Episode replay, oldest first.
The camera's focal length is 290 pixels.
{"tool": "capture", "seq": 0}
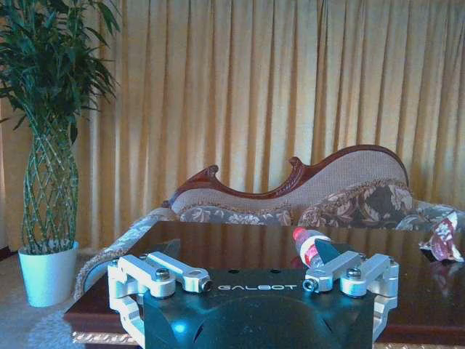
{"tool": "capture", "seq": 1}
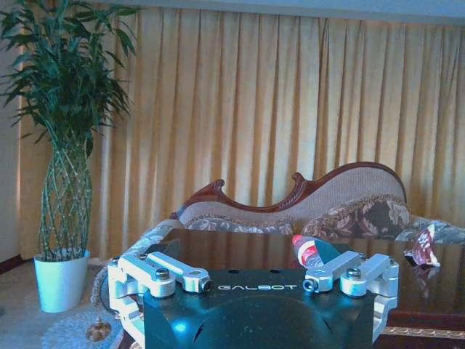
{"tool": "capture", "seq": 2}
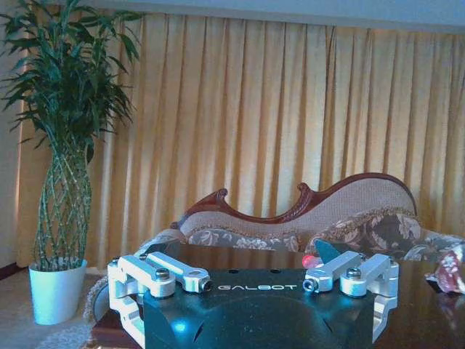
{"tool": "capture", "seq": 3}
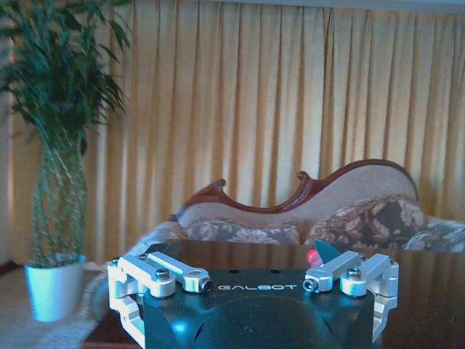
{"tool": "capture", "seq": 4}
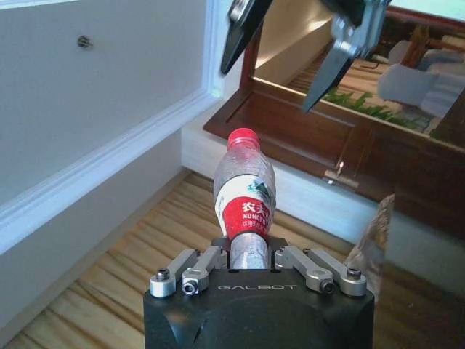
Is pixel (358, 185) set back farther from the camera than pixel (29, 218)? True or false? true
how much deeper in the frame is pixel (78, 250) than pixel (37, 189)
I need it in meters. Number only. 0.32
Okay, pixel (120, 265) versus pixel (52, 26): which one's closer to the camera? pixel (52, 26)
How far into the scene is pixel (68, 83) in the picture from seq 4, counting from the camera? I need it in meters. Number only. 1.53
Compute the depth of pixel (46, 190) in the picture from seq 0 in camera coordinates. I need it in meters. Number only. 1.84
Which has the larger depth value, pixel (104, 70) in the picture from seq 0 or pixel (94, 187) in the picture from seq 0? pixel (94, 187) in the picture from seq 0
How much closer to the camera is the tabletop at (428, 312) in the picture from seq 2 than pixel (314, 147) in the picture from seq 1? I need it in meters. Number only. 2.03
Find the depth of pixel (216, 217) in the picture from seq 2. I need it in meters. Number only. 1.93
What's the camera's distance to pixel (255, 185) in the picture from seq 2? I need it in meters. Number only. 2.52
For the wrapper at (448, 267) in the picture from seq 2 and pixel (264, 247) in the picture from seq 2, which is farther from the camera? pixel (264, 247) in the picture from seq 2
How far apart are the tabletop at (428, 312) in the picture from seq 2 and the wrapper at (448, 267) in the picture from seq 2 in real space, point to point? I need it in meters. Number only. 0.17
